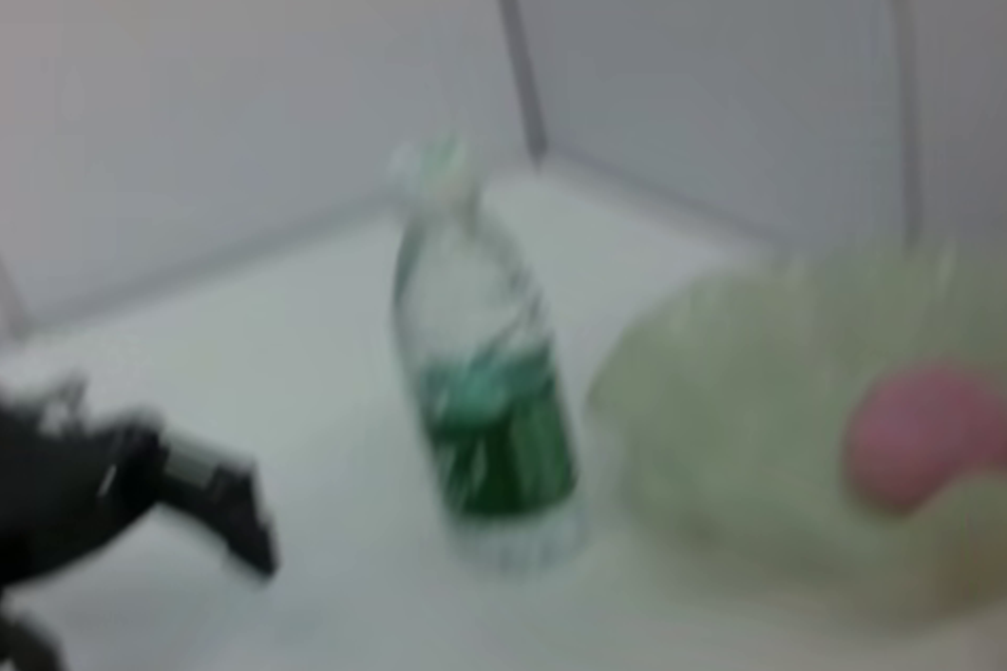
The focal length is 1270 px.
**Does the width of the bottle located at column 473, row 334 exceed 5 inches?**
no

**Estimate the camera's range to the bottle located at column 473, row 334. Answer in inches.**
18.2

